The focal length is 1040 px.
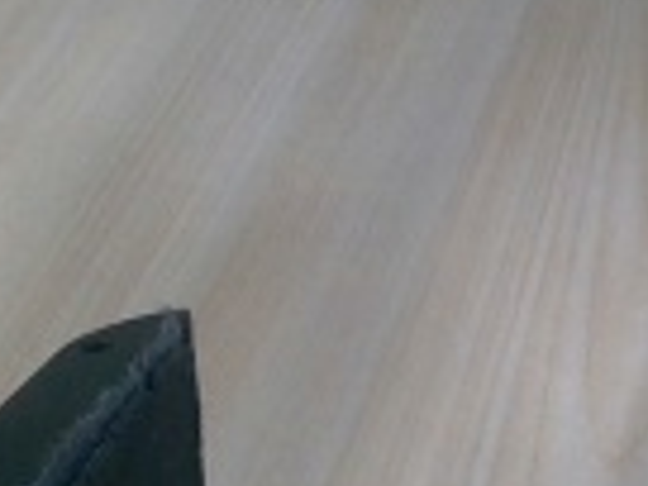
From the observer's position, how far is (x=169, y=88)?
19.6cm

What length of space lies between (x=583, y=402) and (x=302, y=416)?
0.043 meters

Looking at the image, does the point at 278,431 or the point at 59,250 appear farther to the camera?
the point at 59,250

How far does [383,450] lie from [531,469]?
2.2 cm

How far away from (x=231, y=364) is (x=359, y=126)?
0.167ft

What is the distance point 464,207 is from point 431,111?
2.2 cm

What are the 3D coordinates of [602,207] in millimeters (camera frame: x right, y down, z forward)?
(48, -6, 175)

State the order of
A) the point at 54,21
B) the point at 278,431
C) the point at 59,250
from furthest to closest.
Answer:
the point at 54,21
the point at 59,250
the point at 278,431

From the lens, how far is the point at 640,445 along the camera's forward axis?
0.151m

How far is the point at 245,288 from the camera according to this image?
0.564 feet

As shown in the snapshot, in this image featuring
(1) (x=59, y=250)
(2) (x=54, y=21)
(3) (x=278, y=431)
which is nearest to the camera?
(3) (x=278, y=431)

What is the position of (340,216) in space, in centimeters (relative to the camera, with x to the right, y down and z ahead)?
(0.3, -0.4, 17.8)

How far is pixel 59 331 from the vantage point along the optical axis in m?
0.170

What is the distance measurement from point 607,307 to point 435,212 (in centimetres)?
3.4

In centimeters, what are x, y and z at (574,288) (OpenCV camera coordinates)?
(4.1, 0.7, 16.7)

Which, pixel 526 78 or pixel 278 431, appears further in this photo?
pixel 526 78

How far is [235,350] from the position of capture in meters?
0.166

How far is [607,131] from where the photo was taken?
18.4cm

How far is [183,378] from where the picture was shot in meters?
0.097

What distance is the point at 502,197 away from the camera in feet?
0.584

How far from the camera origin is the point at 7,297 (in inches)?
6.85

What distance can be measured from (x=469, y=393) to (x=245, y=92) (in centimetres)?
7.2
